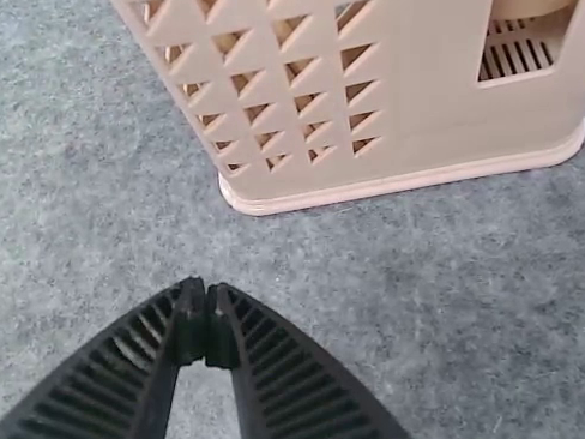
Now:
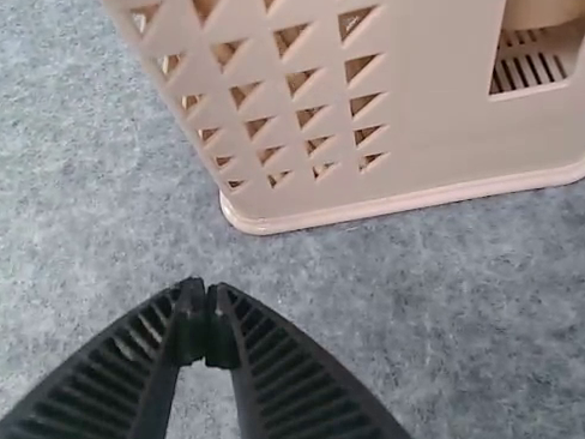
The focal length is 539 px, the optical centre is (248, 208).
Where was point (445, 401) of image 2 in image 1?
[433, 371]
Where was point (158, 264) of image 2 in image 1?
[160, 244]
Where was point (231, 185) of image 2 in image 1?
[231, 168]
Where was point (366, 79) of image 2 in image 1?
[360, 67]
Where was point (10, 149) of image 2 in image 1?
[11, 132]
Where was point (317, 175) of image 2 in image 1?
[313, 158]
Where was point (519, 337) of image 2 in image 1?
[503, 311]
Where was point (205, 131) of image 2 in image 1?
[206, 117]
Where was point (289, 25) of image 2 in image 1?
[288, 17]
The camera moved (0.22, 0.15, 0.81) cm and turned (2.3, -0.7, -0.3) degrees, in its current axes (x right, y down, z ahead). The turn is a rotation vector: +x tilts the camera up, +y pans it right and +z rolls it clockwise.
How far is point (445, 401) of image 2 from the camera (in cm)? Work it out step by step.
Same point in image 1: (433, 371)
Lens distortion: small
With the camera's turn undone = (433, 371) rotated by (-2.3, 0.7, 0.3) degrees = (442, 397)
Parallax in y = 397 − 401 = -4 px, too small to triangulate
Depth ≈ 17.2 cm
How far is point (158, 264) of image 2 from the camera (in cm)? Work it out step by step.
Same point in image 1: (160, 244)
Lens distortion: small
With the camera's turn undone = (160, 244) rotated by (-2.3, 0.7, 0.3) degrees = (166, 265)
Parallax in x = 166 − 158 = 8 px, too small to triangulate
Depth ≈ 22.4 cm
